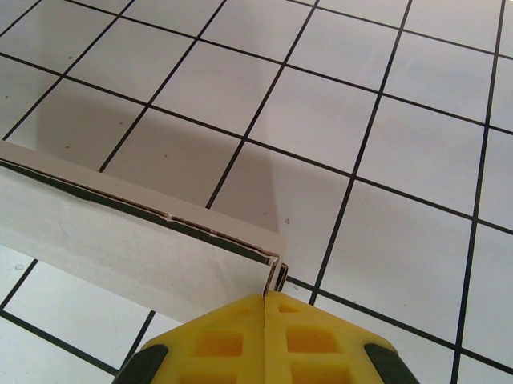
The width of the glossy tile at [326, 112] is 9 cm.
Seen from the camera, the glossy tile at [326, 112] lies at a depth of 30 cm.
